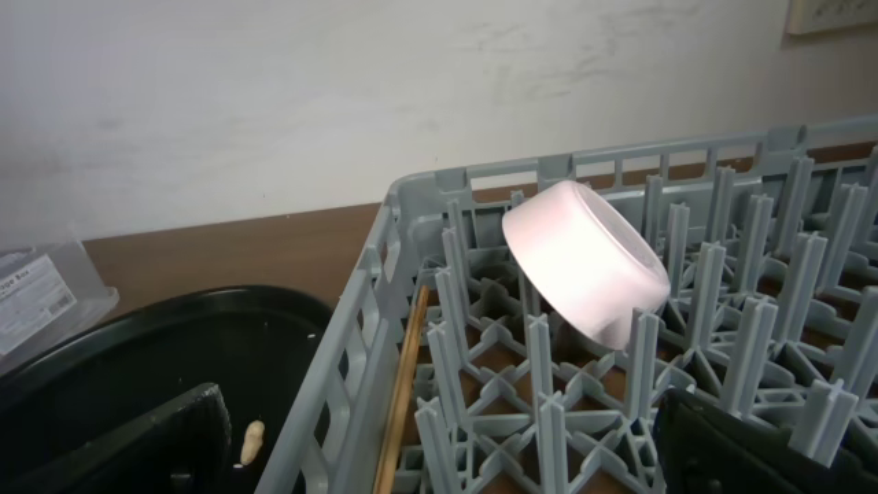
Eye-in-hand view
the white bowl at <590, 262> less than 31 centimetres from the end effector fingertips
yep
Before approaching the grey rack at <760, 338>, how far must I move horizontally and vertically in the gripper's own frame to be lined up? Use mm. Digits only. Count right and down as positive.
[+162, +62]
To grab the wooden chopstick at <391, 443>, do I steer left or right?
left
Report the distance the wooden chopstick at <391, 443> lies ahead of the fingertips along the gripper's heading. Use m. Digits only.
0.11
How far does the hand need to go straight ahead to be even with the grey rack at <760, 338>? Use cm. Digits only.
11
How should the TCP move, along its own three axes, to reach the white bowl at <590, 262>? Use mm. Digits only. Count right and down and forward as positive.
[+88, +44, +157]
